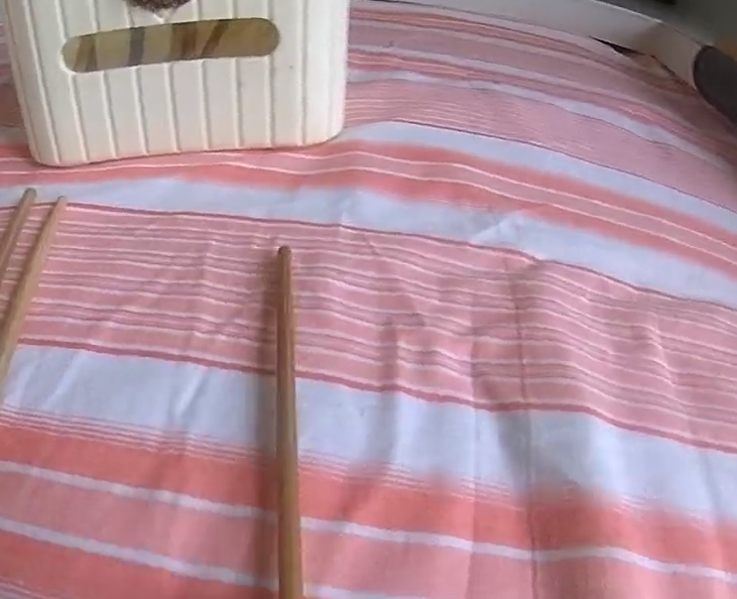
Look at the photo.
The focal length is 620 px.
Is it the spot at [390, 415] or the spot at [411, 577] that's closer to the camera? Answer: The spot at [411, 577]
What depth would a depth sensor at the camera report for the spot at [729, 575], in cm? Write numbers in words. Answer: Fourteen centimetres
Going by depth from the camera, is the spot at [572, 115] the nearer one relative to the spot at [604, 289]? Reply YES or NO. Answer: NO
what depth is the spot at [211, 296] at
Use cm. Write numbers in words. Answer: Twenty centimetres
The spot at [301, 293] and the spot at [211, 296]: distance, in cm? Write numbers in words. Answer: Three centimetres
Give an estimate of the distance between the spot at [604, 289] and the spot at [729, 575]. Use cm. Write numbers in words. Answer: Twelve centimetres
